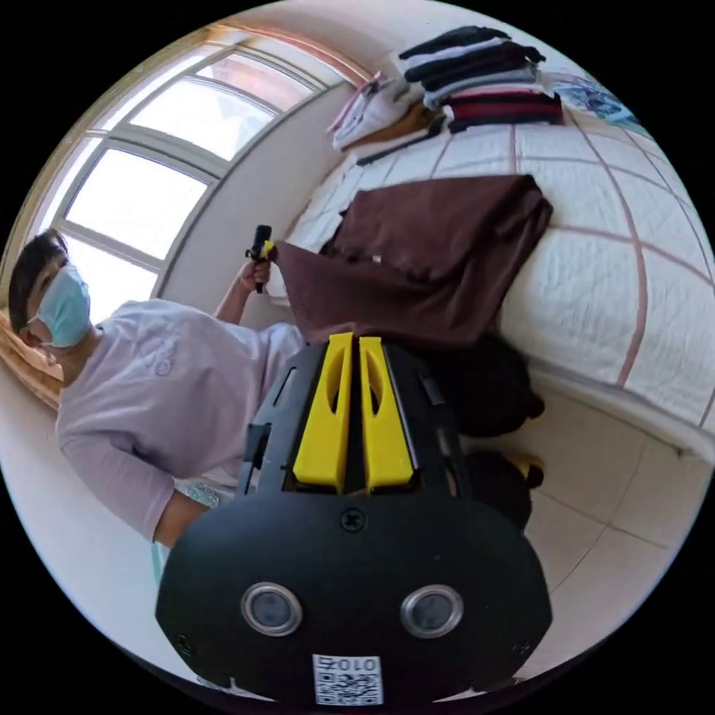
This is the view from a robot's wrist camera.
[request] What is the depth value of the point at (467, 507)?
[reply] 45 millimetres
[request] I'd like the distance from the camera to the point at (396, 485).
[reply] 61 millimetres
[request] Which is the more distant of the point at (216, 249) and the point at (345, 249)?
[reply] The point at (216, 249)
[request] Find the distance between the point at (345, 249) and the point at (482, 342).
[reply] 392 millimetres
